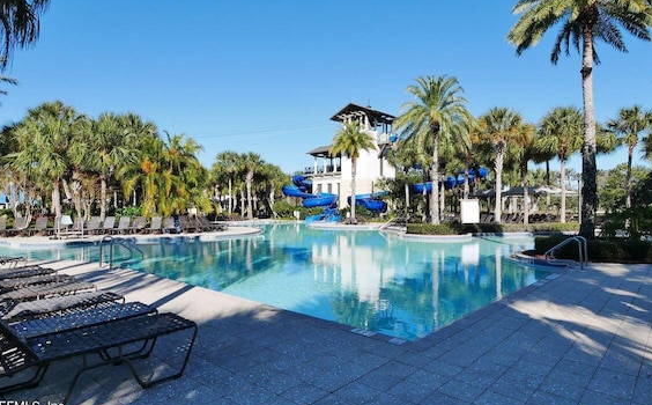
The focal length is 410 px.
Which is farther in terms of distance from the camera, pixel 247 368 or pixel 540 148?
pixel 540 148

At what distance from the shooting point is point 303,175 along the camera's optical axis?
2238 inches

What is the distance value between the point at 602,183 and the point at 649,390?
224 ft

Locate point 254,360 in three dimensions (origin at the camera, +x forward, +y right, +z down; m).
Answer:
(4.28, -0.75, 1.65)

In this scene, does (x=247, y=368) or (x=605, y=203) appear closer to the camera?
(x=247, y=368)

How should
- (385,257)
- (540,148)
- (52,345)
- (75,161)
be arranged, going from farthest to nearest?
1. (540,148)
2. (75,161)
3. (385,257)
4. (52,345)

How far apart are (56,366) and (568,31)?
762 inches

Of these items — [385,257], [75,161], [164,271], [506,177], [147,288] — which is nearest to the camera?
[147,288]

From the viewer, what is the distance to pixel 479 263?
14257 millimetres

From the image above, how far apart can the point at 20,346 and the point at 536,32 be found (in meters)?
18.1

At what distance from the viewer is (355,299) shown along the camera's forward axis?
9.07m

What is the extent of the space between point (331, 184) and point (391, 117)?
10.9m

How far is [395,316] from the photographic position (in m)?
7.72

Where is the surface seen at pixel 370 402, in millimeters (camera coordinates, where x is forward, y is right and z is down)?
(3417, 367, 1651)

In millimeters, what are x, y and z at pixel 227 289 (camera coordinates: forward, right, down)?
(10018, -2440, 2146)

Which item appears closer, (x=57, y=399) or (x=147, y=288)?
(x=57, y=399)

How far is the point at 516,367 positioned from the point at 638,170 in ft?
175

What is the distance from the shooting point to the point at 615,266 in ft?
37.8

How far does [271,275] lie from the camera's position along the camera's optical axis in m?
11.9

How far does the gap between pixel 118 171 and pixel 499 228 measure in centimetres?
2449

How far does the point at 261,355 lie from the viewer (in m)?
4.41

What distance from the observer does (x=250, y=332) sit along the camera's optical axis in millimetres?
5200

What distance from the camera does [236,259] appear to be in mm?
15282
